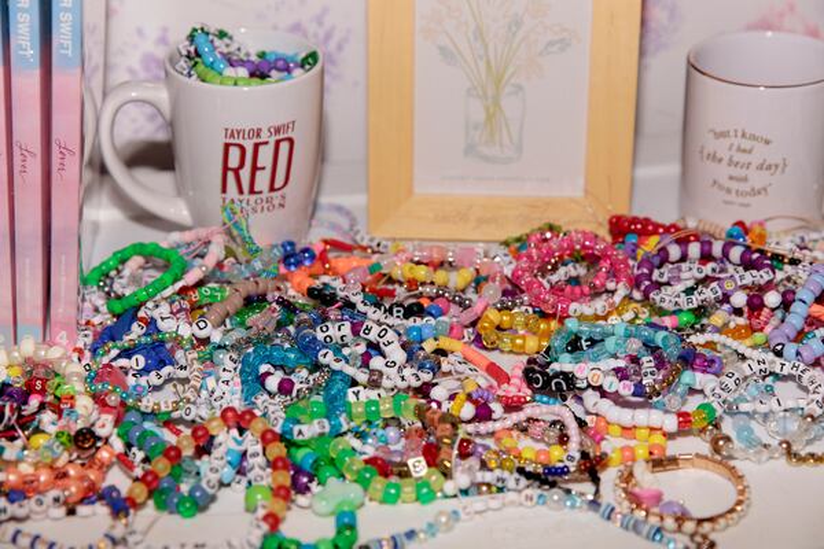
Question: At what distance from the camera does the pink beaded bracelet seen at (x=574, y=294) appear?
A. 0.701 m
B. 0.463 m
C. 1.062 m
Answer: C

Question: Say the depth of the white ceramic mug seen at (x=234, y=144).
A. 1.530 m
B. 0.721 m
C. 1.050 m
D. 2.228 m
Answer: C

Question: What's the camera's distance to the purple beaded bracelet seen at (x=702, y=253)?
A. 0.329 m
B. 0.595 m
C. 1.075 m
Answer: C

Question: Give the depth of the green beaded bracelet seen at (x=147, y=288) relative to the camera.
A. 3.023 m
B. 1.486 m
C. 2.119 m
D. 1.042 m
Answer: D

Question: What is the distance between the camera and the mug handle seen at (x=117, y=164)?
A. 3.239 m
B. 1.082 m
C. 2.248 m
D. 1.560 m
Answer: B

